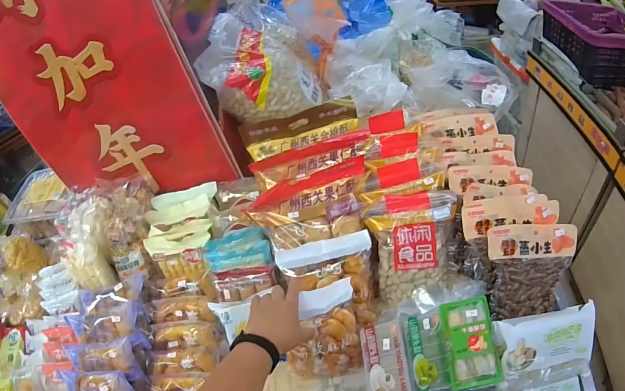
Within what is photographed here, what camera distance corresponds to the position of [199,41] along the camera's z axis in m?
0.76

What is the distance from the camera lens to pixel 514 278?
1.988 feet

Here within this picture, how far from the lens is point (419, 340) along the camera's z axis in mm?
640

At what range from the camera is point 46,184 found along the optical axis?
98.4cm

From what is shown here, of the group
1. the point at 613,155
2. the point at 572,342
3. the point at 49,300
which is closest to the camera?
the point at 572,342

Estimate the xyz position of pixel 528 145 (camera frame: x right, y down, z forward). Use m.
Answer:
(1.060, -0.278, 1.626)

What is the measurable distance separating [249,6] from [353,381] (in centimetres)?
113.6

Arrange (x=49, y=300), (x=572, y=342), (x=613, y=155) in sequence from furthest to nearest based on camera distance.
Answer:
(x=613, y=155), (x=49, y=300), (x=572, y=342)

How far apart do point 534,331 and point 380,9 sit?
1218 mm

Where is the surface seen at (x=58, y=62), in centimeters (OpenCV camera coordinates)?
(-51.7, -30.0, 62.0)

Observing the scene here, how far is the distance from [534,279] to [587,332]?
0.491 feet

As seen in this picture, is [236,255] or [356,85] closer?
[236,255]

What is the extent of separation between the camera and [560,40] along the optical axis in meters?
1.17

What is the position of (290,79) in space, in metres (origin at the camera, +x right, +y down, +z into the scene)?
(-0.051, -0.282, 0.879)

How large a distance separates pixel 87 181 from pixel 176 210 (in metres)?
0.26

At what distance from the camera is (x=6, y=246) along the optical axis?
2.557 feet

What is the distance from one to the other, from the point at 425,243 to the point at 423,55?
728 millimetres

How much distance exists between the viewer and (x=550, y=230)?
60.7cm

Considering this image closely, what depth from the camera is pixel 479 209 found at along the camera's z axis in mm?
658

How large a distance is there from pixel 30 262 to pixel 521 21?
6.803ft

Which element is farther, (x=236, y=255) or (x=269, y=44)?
(x=269, y=44)

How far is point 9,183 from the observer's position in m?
2.37
